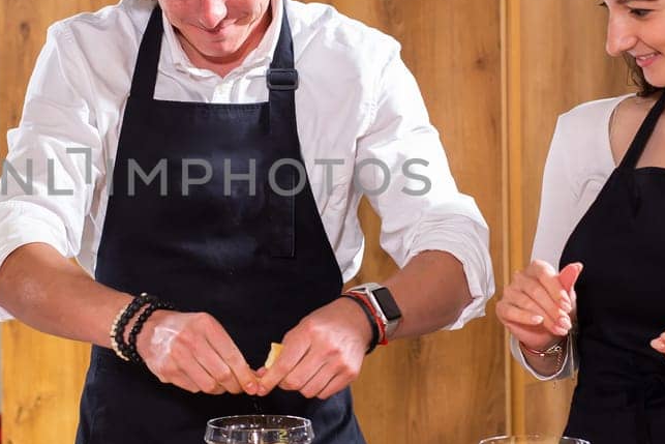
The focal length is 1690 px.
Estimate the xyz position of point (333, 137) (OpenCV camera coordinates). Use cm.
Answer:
(0, -13, 267)

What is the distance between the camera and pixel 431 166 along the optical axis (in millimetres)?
2679

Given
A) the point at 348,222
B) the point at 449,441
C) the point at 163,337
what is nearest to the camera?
the point at 163,337

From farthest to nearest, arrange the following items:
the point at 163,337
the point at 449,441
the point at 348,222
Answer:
1. the point at 449,441
2. the point at 348,222
3. the point at 163,337

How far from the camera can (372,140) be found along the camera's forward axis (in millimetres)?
2672

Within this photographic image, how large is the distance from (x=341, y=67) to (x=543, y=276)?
58cm

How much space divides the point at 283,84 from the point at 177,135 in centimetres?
19

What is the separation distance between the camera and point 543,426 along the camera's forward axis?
11.3 ft

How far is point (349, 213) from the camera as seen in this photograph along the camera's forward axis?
2.74 meters

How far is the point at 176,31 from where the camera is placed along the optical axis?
106 inches

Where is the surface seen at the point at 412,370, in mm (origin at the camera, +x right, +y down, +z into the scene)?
(154, 288, 3332)

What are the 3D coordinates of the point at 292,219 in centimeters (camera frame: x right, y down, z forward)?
(-6, 0, 262)

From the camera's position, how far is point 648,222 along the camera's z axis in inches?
96.2

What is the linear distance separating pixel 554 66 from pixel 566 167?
862mm

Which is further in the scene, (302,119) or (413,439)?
(413,439)

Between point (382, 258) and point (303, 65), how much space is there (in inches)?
29.2

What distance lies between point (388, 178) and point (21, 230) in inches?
22.9

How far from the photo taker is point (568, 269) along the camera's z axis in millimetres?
2248

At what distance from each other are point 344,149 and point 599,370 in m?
0.54

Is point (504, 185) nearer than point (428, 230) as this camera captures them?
No

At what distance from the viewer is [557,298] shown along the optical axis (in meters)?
2.27

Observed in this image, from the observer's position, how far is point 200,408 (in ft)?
8.30

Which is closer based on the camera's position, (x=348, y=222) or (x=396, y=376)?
(x=348, y=222)
